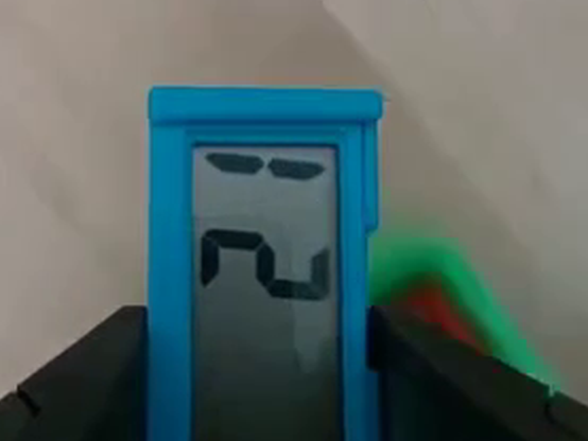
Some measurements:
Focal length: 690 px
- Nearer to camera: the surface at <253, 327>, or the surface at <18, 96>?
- The nearer one is the surface at <253, 327>.
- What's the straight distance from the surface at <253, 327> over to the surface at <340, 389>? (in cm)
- 1.5 centimetres or so.
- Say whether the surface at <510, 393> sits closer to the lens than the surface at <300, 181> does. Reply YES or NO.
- YES.
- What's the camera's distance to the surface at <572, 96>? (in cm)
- I'd estimate 19.2 centimetres.
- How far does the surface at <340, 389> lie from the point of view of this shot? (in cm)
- Approximately 10.1 centimetres.
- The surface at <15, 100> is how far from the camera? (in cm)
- 20.4 centimetres or so.
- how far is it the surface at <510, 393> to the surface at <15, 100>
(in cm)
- roughly 17.6 centimetres
